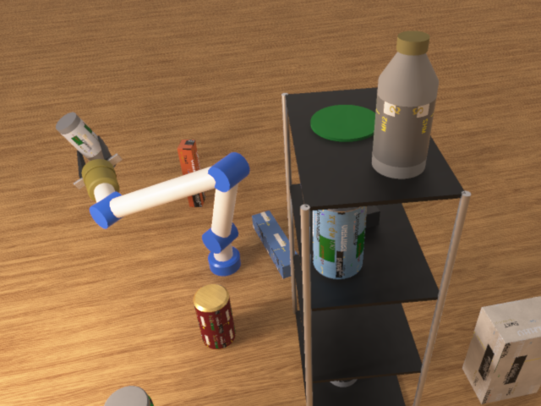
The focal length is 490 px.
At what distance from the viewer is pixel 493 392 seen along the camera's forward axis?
2.656ft

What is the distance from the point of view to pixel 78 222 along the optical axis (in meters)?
1.287

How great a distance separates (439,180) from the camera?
20.56 inches

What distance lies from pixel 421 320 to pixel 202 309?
1.434ft

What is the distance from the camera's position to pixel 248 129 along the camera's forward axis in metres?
1.610

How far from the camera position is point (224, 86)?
6.162 feet

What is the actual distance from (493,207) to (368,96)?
0.712 metres

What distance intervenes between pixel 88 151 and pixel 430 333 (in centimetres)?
90.5

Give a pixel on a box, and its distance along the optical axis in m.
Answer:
(274, 241), 1.125 m

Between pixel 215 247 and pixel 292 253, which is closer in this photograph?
pixel 292 253

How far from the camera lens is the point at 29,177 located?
1.467 m

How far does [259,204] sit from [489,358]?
691 millimetres

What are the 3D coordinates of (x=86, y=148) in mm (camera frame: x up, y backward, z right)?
(131, -1187, -442)

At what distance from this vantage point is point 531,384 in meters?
0.815

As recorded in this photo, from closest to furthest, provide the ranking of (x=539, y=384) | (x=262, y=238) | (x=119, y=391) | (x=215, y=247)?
1. (x=119, y=391)
2. (x=539, y=384)
3. (x=215, y=247)
4. (x=262, y=238)

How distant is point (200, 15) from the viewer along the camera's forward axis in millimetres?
2571

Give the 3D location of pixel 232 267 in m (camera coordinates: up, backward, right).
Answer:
(-0.144, -1.089, -0.085)

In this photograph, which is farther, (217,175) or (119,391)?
(217,175)

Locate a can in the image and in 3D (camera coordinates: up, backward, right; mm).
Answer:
(215,316), at (-206, -886, -100)

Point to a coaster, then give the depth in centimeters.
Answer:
(344,123), 62.3 centimeters
